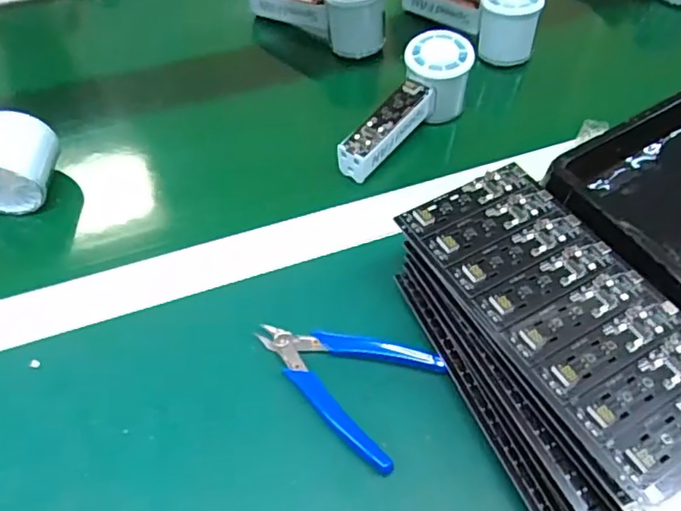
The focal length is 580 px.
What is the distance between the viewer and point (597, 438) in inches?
11.16

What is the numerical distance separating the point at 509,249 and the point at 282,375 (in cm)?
16.0

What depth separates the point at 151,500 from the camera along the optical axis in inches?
12.75

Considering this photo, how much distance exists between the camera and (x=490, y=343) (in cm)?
32.7

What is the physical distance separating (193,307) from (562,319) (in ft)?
0.779

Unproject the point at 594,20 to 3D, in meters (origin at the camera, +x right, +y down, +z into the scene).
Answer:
(0.313, -0.290, 0.719)

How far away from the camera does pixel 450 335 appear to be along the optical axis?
1.172 ft

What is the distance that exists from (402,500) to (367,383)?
0.071m

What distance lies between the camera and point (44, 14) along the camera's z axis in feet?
3.524

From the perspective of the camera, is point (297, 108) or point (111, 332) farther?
point (297, 108)

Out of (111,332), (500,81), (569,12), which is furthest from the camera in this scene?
(569,12)

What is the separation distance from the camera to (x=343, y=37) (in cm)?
58.4

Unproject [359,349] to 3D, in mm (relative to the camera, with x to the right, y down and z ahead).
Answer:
(12, 61, 376)

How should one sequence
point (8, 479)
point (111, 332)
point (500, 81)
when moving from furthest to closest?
point (500, 81) → point (111, 332) → point (8, 479)

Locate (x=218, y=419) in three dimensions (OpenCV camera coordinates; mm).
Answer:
(-73, 98, 350)

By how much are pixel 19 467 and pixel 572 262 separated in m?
0.343

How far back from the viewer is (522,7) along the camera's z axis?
0.540m

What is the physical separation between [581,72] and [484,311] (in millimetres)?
543

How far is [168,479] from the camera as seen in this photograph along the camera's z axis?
33.1 centimetres

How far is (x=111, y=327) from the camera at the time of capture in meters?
0.392

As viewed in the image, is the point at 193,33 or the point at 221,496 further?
the point at 193,33

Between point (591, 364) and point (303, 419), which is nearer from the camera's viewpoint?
point (591, 364)

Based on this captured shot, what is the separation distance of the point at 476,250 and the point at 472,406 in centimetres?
9.3
